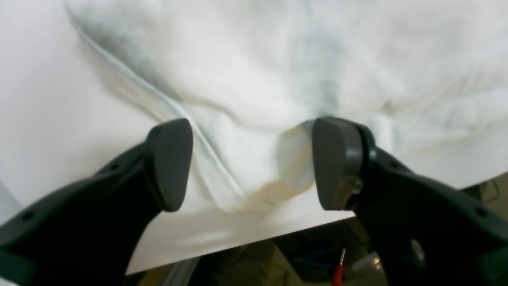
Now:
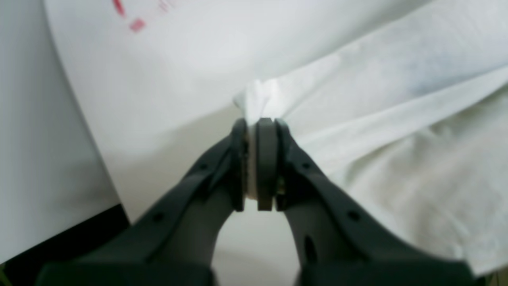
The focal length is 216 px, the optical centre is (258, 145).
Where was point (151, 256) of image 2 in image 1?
on the gripper
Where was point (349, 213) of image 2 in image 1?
on the gripper
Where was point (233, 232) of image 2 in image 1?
hidden
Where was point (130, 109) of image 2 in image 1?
out of view
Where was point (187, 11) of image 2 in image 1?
out of view
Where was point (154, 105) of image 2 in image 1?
out of view
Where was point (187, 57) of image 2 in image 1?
out of view
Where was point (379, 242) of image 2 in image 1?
on the gripper
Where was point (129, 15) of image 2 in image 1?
out of view
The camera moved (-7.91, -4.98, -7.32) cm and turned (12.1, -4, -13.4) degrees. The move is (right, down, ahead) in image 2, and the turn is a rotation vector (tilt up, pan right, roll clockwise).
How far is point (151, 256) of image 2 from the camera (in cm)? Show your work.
Match in image 1: it moves with the camera, so can't triangulate
Estimated depth ≈ 5.0 cm
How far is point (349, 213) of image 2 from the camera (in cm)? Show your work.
Match in image 1: it moves with the camera, so can't triangulate
Estimated depth ≈ 6.4 cm
